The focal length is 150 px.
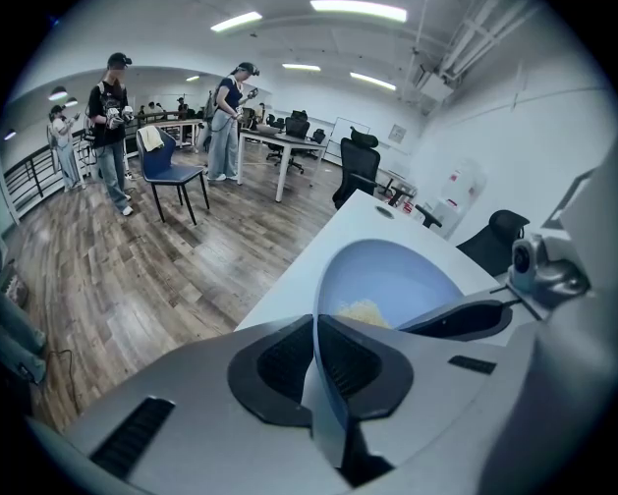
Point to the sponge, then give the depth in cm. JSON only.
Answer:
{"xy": [365, 312], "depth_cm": 11.4}

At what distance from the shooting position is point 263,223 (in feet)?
4.757

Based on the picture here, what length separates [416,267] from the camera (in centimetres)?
19.1

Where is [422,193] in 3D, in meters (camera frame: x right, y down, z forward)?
(1.879, -0.885, 2.003)

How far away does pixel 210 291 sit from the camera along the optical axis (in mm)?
832

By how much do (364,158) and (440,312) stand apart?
5.107 ft

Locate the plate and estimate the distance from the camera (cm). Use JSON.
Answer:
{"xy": [388, 281], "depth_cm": 17.7}

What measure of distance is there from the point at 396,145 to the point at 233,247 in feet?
17.835

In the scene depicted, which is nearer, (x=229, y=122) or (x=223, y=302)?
(x=223, y=302)

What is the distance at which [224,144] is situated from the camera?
5.338 ft

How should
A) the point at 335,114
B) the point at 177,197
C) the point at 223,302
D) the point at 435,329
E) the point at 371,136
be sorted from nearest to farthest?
the point at 435,329
the point at 223,302
the point at 371,136
the point at 177,197
the point at 335,114

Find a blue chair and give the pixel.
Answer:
(172, 172)

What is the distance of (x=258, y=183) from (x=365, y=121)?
168.28 inches

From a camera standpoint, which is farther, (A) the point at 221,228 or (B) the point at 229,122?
(B) the point at 229,122

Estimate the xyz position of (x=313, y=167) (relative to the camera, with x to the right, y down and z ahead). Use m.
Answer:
(0.128, -2.224, 3.810)

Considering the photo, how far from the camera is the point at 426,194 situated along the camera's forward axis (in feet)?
6.101

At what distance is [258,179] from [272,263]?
1.751 m

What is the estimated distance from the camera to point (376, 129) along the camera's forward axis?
12.194 feet

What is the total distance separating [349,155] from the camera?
3.895ft

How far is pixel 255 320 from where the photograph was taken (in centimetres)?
11.5
